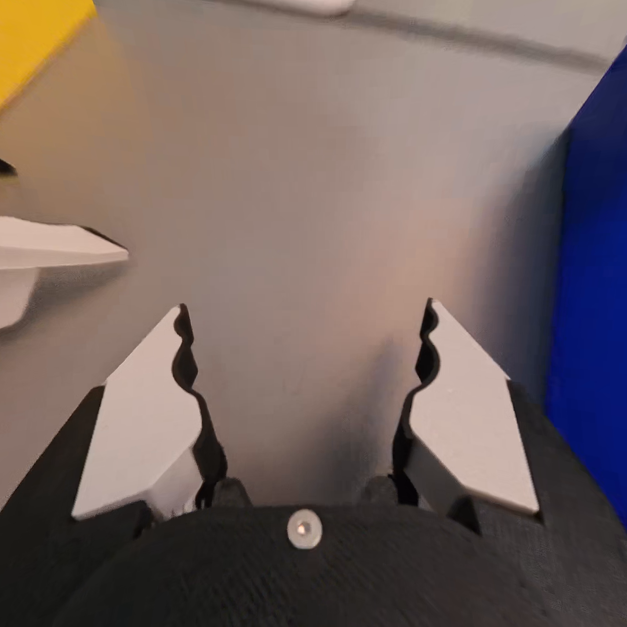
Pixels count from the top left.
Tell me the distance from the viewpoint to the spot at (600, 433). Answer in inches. It's about 4.6 inches away.
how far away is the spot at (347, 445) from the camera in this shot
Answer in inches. Roughly 6.0 inches.
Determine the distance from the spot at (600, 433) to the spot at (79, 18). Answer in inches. My estimate is 18.6 inches.
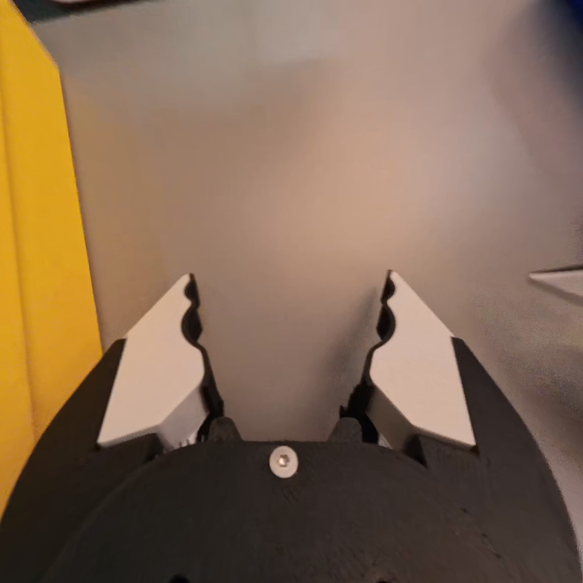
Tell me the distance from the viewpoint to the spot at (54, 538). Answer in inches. It's about 1.7 inches away.
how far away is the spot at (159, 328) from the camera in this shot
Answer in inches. Roughly 3.5 inches.
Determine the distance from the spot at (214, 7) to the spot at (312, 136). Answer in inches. My estimate is 5.9 inches.
